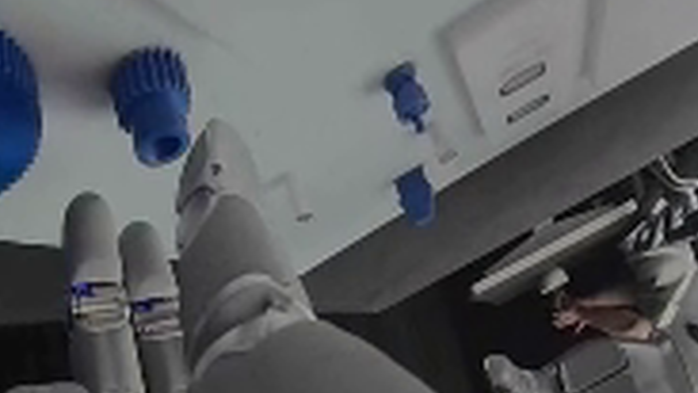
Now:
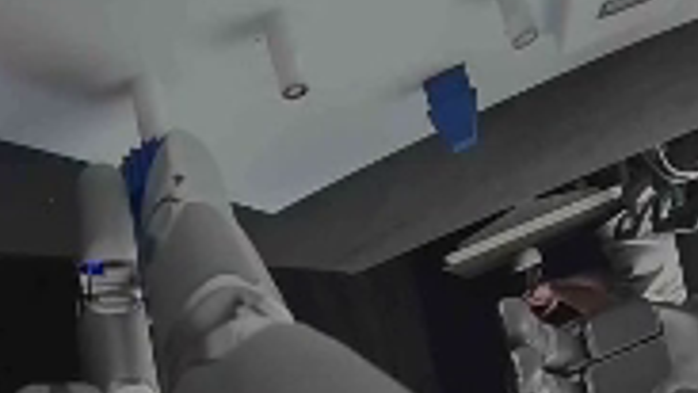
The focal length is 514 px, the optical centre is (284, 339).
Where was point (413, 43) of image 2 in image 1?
[378, 165]
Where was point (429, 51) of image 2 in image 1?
[391, 166]
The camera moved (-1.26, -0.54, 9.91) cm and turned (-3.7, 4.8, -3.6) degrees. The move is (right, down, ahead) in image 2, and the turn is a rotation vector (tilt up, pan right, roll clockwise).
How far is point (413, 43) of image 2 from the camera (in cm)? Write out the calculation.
Match in image 1: (378, 165)
Lens distortion: too large to triangulate
Depth ≈ 17.0 cm
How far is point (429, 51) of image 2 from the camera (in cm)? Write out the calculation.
Match in image 1: (391, 166)
Lens distortion: too large to triangulate
Depth ≈ 17.8 cm
